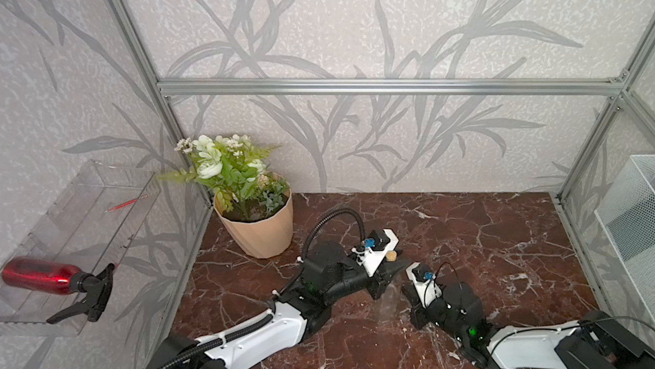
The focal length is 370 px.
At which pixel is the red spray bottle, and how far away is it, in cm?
(43, 275), 56.0 cm
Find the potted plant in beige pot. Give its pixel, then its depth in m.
(253, 203), 0.985 m
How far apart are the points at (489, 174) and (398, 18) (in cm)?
57.3
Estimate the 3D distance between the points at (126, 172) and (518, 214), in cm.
109.1
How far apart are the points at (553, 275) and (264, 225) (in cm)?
79.5
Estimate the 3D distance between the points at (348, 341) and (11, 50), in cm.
82.8
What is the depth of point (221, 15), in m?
0.848
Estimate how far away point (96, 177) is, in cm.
78.4
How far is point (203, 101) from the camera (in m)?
1.012
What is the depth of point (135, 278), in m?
0.914
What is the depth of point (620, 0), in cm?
83.2
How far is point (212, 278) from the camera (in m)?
1.036
